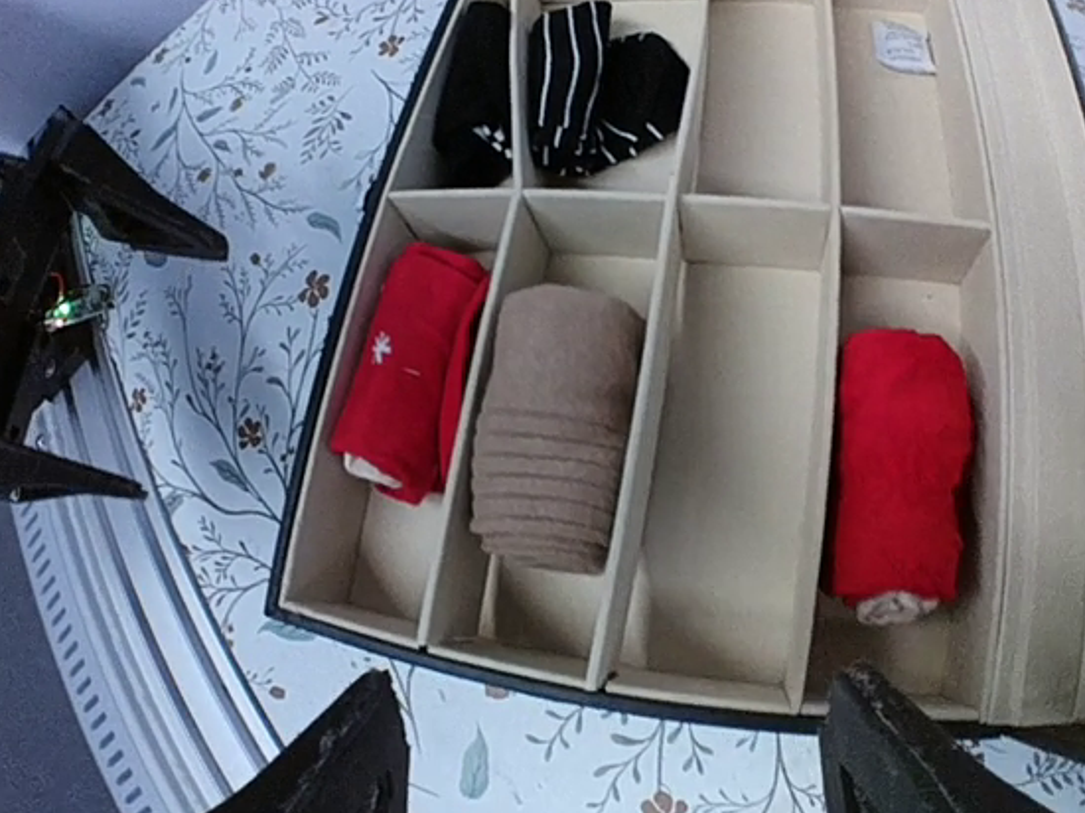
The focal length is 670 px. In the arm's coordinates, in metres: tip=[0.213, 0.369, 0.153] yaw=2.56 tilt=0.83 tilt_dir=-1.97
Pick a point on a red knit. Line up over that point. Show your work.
Red knit: at (904, 405)
Spot straight below the gripper: (694, 648)
Gap right in the picture ≈ 0.072 m
Gap up in the picture ≈ 0.069 m
Picture right, in the arm's axes = (cos(yaw), sin(yaw)) = (cos(2.56), sin(2.56)) = (-0.836, 0.549)
Picture up, in the arm's axes = (-sin(yaw), cos(yaw)) = (-0.549, -0.836)
Move = gap right × picture right + gap up × picture up = 0.072 × (-0.836, 0.549) + 0.069 × (-0.549, -0.836) = (-0.098, -0.018) m
New position = tip + move = (0.213, 0.369) + (-0.098, -0.018) = (0.115, 0.351) m
Length of the move = √((-0.098)² + (-0.018)²) = 0.100 m
Lined up before moving (within 0.02 m)? 0.100 ≥ 0.02, so no
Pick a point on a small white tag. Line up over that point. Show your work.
Small white tag: at (904, 50)
Spot straight below the gripper: (694, 648)
Gap right in the picture ≈ 0.128 m
Gap up in the picture ≈ 0.261 m
Picture right, in the arm's axes = (cos(yaw), sin(yaw)) = (cos(2.56), sin(2.56)) = (-0.836, 0.549)
Picture up, in the arm's axes = (-sin(yaw), cos(yaw)) = (-0.549, -0.836)
Move = gap right × picture right + gap up × picture up = 0.128 × (-0.836, 0.549) + 0.261 × (-0.549, -0.836) = (-0.250, -0.148) m
New position = tip + move = (0.213, 0.369) + (-0.250, -0.148) = (-0.037, 0.221) m
Length of the move = √((-0.250)² + (-0.148)²) = 0.291 m
Lined up before moving (within 0.02 m)? 0.291 ≥ 0.02, so no
